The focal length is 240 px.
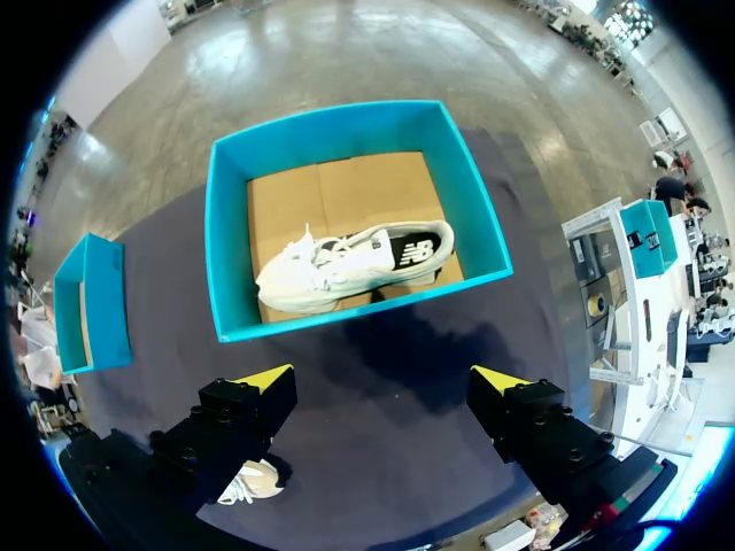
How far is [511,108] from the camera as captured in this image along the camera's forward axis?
153.6 cm

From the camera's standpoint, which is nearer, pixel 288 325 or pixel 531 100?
pixel 288 325

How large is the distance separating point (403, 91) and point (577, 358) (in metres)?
1.935

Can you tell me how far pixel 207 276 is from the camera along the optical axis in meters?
0.363

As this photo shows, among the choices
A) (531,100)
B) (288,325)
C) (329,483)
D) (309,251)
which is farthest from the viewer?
(531,100)

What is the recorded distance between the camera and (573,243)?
2.881 feet

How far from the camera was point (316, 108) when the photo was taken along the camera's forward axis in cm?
130.9

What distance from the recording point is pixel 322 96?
133.0 centimetres

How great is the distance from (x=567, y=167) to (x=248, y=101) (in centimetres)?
275.1

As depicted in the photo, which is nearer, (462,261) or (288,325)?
(288,325)

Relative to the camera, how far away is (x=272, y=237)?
1.259ft

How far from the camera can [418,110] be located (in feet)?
1.050

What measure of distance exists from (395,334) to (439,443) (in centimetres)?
23.3

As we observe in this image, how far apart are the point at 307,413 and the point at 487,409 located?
36.0 cm

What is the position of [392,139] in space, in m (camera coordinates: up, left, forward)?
(0.261, -0.016, 0.387)

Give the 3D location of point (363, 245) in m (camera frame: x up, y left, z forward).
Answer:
(0.046, 0.025, 0.297)

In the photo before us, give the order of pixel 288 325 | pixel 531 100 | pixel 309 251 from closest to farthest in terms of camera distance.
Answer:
pixel 288 325, pixel 309 251, pixel 531 100

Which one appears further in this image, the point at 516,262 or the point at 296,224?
the point at 516,262

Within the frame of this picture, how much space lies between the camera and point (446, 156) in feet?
1.156

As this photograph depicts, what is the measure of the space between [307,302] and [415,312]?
0.580 ft

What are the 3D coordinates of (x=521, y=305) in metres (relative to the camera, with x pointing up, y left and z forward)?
(-0.047, -0.274, 0.423)

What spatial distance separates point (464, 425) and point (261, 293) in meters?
0.420

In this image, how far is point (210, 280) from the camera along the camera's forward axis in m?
0.234
